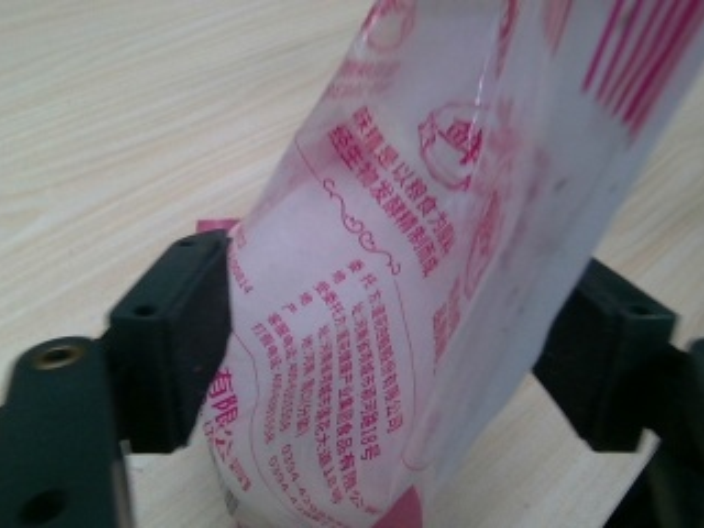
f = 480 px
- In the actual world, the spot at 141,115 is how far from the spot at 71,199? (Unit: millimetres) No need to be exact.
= 70
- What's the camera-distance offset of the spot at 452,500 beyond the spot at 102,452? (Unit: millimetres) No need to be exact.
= 103
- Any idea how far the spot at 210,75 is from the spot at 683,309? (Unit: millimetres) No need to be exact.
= 284
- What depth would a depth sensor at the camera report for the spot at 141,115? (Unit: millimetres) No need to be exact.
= 264
